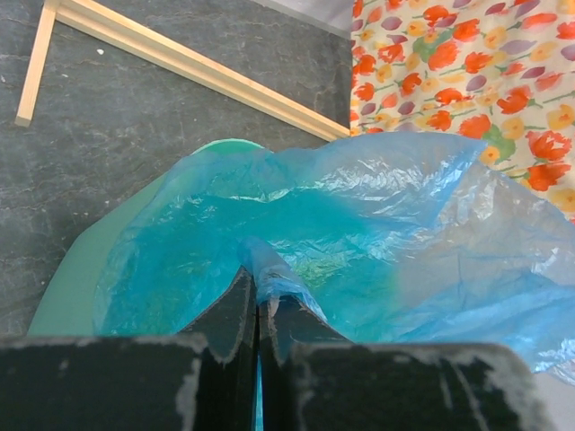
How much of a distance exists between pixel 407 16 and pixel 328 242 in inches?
21.40

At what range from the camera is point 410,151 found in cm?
21.6

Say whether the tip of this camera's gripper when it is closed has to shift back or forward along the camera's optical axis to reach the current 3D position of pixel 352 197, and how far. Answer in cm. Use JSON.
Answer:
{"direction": "forward", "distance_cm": 5.3}

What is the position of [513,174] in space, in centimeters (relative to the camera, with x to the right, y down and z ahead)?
(28.9, -5.2, 51.4)

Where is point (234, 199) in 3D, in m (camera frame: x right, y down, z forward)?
(-0.026, -0.008, 0.187)

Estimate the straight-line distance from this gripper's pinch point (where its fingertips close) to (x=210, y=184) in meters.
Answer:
0.056

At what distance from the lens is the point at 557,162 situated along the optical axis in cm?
47.8

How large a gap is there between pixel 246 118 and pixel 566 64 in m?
0.401

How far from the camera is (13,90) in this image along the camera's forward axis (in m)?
0.371

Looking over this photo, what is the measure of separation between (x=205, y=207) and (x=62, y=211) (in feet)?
0.916

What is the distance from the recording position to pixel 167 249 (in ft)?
0.590

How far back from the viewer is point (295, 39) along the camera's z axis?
0.677 m

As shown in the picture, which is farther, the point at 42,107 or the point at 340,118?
the point at 340,118

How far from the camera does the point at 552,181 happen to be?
482mm

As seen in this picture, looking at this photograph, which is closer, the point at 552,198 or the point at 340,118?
the point at 552,198

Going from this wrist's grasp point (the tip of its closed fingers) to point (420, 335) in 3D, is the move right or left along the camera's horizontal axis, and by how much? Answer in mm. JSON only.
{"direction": "right", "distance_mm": 76}

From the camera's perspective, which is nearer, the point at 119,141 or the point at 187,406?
the point at 187,406

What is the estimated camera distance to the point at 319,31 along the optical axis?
2.381ft

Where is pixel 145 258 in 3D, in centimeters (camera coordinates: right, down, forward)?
(-6.6, 2.0, 17.6)

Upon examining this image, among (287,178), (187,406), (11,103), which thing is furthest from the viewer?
(11,103)

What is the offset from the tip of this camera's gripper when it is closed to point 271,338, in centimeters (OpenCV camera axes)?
(0.8, 0.5, -7.4)

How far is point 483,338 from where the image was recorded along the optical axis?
207mm

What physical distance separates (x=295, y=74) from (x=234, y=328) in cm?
63.8

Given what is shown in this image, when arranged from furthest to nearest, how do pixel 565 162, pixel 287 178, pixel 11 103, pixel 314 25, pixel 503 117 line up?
1. pixel 314 25
2. pixel 503 117
3. pixel 565 162
4. pixel 11 103
5. pixel 287 178

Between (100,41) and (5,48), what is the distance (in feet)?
0.328

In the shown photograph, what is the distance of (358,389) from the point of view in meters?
0.031

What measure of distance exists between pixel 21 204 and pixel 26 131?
0.247 feet
